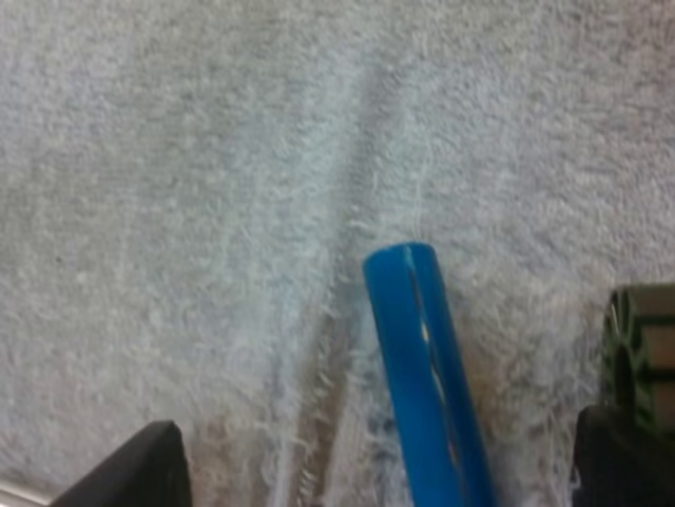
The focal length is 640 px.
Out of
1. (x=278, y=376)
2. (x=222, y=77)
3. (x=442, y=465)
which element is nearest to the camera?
(x=442, y=465)

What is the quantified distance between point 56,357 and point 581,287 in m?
0.137

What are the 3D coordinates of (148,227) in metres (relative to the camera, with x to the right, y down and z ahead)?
(-0.057, -0.011, 0.181)

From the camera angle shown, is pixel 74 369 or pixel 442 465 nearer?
pixel 442 465

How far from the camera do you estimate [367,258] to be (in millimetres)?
153

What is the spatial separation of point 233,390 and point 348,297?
3.7cm

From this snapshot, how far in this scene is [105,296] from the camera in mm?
177

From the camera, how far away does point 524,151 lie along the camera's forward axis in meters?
0.166

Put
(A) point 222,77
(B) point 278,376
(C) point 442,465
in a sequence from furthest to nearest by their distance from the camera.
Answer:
(A) point 222,77, (B) point 278,376, (C) point 442,465

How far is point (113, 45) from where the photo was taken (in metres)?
0.202

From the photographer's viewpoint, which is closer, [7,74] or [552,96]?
[552,96]

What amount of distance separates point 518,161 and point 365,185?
0.040m

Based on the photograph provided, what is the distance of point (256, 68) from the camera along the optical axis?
0.620 ft

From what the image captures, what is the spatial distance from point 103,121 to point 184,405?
0.294 feet

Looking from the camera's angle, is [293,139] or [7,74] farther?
[7,74]

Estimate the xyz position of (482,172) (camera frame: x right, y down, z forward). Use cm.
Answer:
(3.4, -2.4, 16.7)

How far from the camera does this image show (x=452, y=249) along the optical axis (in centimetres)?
16.2

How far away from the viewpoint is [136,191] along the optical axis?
18.5 centimetres

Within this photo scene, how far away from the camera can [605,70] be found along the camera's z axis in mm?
168

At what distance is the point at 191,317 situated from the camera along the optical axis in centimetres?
17.1

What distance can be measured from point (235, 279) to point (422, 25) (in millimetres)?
88

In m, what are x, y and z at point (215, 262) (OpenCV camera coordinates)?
(-0.036, -0.001, 0.174)

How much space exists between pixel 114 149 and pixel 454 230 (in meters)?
0.103
